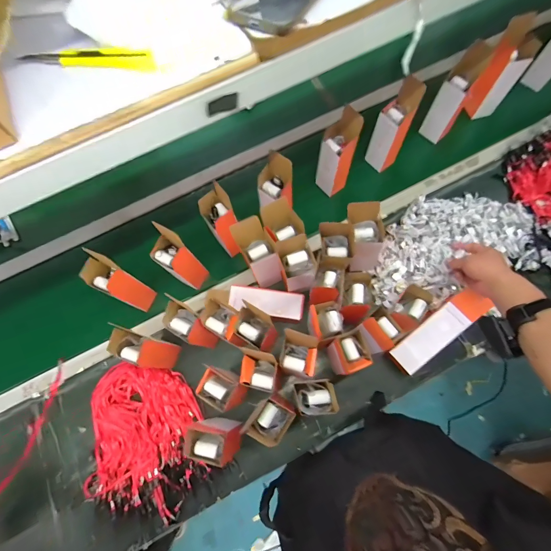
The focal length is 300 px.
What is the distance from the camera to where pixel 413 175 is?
3.440ft

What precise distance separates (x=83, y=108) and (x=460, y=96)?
83.4 cm

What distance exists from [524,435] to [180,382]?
139.8 centimetres

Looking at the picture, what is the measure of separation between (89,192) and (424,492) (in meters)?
1.175

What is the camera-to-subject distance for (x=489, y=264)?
0.546 m

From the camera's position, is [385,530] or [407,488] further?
[407,488]

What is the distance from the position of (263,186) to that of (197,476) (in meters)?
0.662

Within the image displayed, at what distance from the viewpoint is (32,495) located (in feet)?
2.338

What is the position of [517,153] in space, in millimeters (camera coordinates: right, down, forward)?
(707, -357, 890)

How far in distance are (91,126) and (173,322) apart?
15.65 inches

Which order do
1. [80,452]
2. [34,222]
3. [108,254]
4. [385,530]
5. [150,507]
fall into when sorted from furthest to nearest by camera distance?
1. [34,222]
2. [108,254]
3. [80,452]
4. [150,507]
5. [385,530]

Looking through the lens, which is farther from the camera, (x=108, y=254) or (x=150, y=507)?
(x=108, y=254)

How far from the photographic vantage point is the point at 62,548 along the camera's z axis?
66.4cm

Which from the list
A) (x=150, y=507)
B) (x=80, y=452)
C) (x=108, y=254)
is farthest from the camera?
(x=108, y=254)

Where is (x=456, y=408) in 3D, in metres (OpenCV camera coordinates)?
(0.828, 0.607, 1.391)

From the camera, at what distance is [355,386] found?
2.360 feet

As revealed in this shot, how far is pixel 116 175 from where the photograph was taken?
1062 millimetres

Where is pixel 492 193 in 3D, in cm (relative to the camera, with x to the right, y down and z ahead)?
(65.4, -24.7, 92.0)

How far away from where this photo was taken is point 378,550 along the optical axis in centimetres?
27.4

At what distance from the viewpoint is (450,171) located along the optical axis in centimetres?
90.9

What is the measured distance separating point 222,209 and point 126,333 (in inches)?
12.91

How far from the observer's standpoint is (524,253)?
759 mm

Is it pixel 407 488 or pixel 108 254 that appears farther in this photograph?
pixel 108 254
